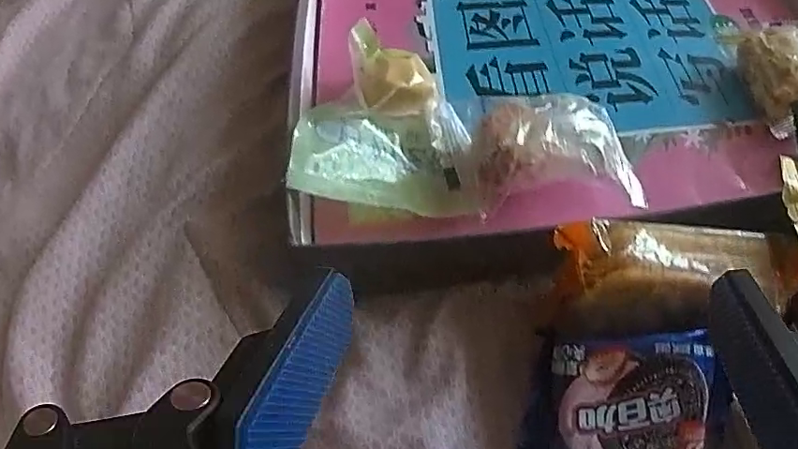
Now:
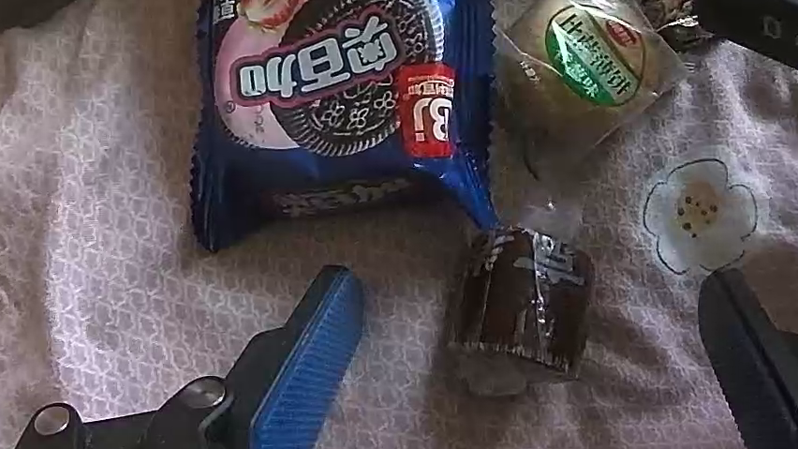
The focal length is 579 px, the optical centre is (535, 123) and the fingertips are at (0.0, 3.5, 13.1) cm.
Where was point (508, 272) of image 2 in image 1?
out of view
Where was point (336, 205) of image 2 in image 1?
out of view
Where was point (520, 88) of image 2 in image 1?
[737, 431]
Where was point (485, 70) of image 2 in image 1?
[722, 420]
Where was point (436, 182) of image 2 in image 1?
out of view
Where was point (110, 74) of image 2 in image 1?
[456, 381]
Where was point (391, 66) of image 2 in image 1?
[675, 420]
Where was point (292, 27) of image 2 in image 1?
[617, 388]
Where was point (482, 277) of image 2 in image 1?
out of view
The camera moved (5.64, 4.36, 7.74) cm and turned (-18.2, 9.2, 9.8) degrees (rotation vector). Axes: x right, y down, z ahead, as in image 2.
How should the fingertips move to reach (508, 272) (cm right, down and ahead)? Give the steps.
Match in image 1: out of view, so can't triangulate
Depth ~ 11.2 cm
Right of the camera = (x - centre x) * depth / focal length = (508 - 535) * 11.2 / 579 = -0.5 cm
Down from the camera = (y - centre y) * depth / focal length = (272 - 123) * 11.2 / 579 = 2.9 cm
From the fingertips = (right, down, depth) - fingertips = (-0.5, 2.9, 11.2) - (0.0, 3.5, 13.1) = (-0.5, -0.6, -1.9) cm
Between the fingers? yes
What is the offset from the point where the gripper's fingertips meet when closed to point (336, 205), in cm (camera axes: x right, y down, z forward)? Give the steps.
Match in image 1: out of view, so can't triangulate
Depth ~ 11.8 cm
Right of the camera ~ -4.3 cm
Down from the camera ~ 1.8 cm
From the fingertips = (right, down, depth) - fingertips = (-4.3, 1.8, 11.8) - (0.0, 3.5, 13.1) = (-4.3, -1.7, -1.3) cm
Between the fingers? no
